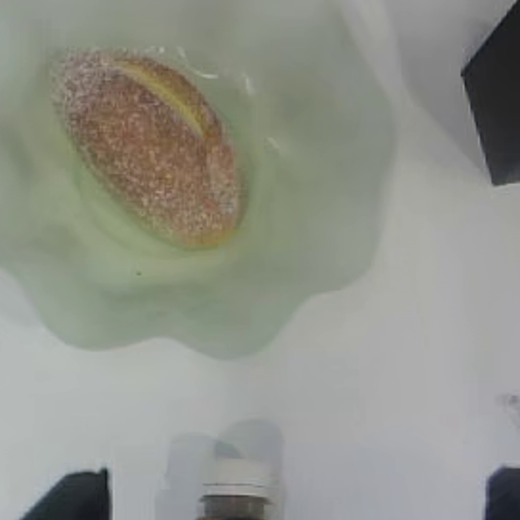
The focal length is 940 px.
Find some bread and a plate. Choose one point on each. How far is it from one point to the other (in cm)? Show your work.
Bread: at (140, 125), depth: about 42.5 cm
Plate: at (222, 10), depth: about 48.3 cm
Gap in the image plane: about 7.7 cm
Depth gap = 48.3 - 42.5 = 5.8 cm
Distance = sqrt(gap in the image plane^2 + depth gap^2) = sqrt(7.7^2 + 5.8^2) = 9.6 cm
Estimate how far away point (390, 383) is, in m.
0.485
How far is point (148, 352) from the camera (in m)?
0.466
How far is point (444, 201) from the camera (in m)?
0.516
